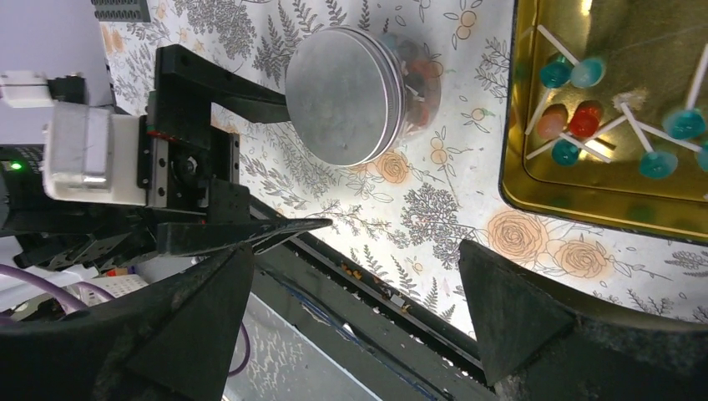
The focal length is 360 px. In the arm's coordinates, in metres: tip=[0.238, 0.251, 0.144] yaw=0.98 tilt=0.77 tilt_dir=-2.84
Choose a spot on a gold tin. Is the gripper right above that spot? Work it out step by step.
Gold tin: at (647, 35)
Where the gripper would land: (478, 164)
Error right in the picture ≈ 0.075 m
Error up in the picture ≈ 0.080 m
Picture right, in the arm's axes = (cos(yaw), sin(yaw)) = (cos(0.98), sin(0.98)) = (0.557, 0.830)
Picture up, in the arm's axes = (-sin(yaw), cos(yaw)) = (-0.830, 0.557)
Move = error right × picture right + error up × picture up = 0.075 × (0.557, 0.830) + 0.080 × (-0.830, 0.557) = (-0.025, 0.107) m
Goal = tip + move = (0.238, 0.251) + (-0.025, 0.107) = (0.213, 0.358) m
Distance to move = √((-0.025)² + 0.107²) = 0.110 m
Lined up (within 0.02 m)? 0.110 ≥ 0.02, so no
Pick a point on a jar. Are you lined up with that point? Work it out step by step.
Jar: at (362, 78)
Where the gripper would land: (478, 164)
Error right in the picture ≈ -0.047 m
Error up in the picture ≈ 0.060 m
Picture right, in the arm's axes = (cos(yaw), sin(yaw)) = (cos(0.98), sin(0.98)) = (0.557, 0.830)
Picture up, in the arm's axes = (-sin(yaw), cos(yaw)) = (-0.830, 0.557)
Move = error right × picture right + error up × picture up = -0.047 × (0.557, 0.830) + 0.060 × (-0.830, 0.557) = (-0.076, -0.006) m
Goal = tip + move = (0.238, 0.251) + (-0.076, -0.006) = (0.162, 0.245) m
Distance to move = √((-0.076)² + (-0.006)²) = 0.076 m
Lined up (within 0.02 m)? 0.076 ≥ 0.02, so no
